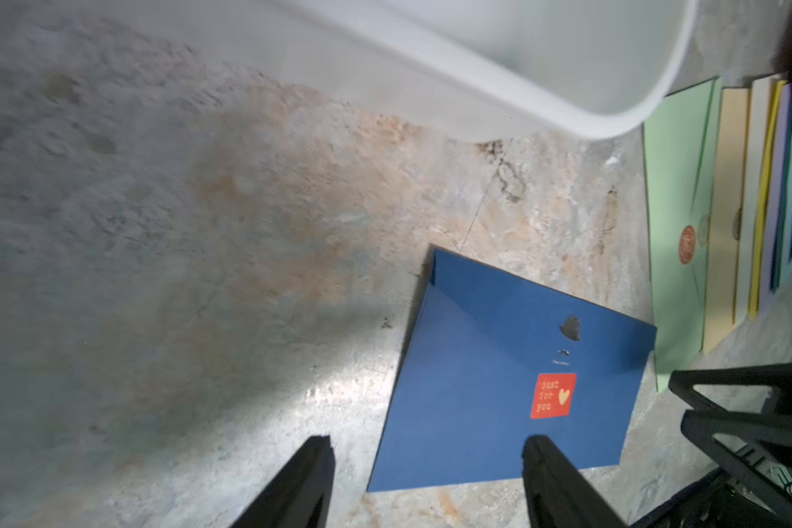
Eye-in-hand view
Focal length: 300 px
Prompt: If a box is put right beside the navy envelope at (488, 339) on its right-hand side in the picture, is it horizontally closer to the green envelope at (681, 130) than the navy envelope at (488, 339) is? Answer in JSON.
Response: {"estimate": "yes"}

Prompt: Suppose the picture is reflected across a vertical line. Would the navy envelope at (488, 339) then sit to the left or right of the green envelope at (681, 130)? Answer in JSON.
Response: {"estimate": "right"}

